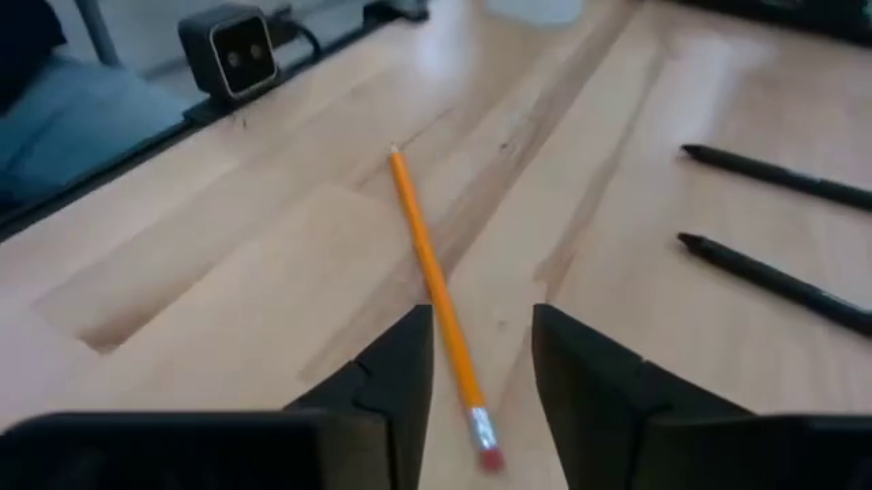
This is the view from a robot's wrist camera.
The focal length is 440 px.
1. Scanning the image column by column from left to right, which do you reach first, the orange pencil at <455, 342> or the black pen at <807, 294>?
the orange pencil
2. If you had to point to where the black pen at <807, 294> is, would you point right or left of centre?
right
